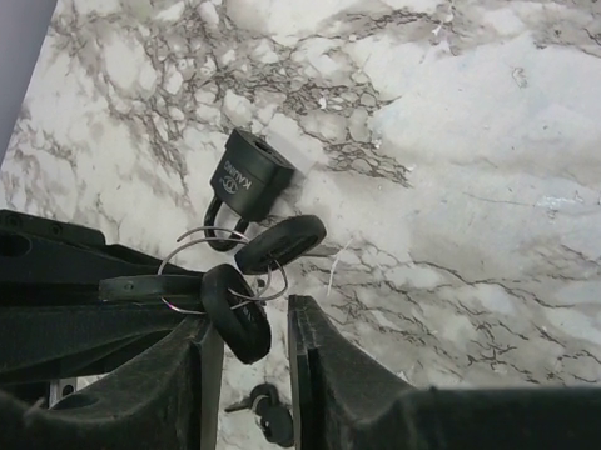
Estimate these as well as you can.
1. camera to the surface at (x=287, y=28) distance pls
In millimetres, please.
~377 millimetres
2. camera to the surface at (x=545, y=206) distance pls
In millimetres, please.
~257 millimetres
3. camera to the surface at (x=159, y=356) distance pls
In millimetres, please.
~93 millimetres
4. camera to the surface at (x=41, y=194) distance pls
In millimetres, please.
~575 millimetres
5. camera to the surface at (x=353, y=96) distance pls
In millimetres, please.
~334 millimetres
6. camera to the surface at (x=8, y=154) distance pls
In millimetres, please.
~647 millimetres
